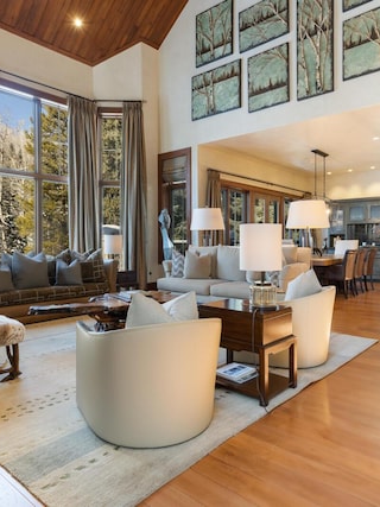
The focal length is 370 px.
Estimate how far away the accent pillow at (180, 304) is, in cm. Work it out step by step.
Endpoints: (162, 306), (197, 306)
Actual span ≈ 20.2 cm
Span in pixels = 197 - 162 = 35 px
Distance from the camera = focal length * actual span / span in pixels = 370 * 20.2 / 35 = 213.5 cm
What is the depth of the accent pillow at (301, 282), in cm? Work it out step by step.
Endpoints: (284, 299), (320, 282)
Actual span ≈ 34.1 cm
Span in pixels = sqrt((320 - 284)^2 + (299 - 282)^2) = 40 px
Distance from the camera = focal length * actual span / span in pixels = 370 * 34.1 / 40 = 315.4 cm
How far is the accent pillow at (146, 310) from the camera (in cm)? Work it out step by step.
Endpoints: (125, 319), (173, 319)
Actual span ≈ 24.9 cm
Span in pixels = 173 - 125 = 48 px
Distance from the camera = focal length * actual span / span in pixels = 370 * 24.9 / 48 = 191.9 cm
